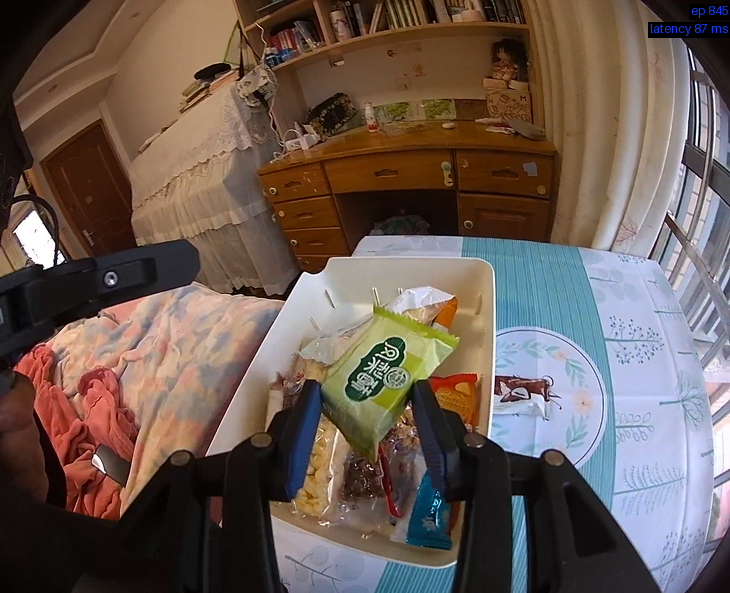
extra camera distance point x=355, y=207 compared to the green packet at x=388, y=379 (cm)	109
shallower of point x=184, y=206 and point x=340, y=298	point x=340, y=298
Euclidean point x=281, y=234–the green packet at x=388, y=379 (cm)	141
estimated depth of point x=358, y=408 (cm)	11
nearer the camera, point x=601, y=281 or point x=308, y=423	point x=308, y=423
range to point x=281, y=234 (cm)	137
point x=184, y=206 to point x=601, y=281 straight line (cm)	174
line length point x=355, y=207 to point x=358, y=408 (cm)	121
